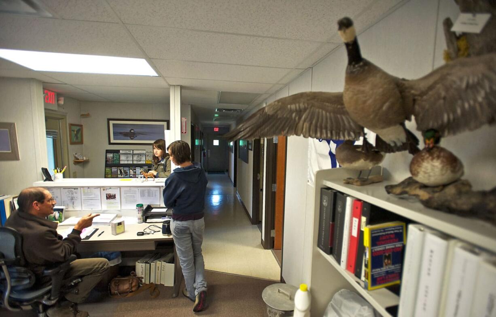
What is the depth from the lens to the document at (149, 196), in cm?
260.4
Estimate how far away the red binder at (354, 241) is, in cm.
77.1
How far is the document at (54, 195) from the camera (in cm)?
245.1
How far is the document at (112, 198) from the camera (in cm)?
254.9
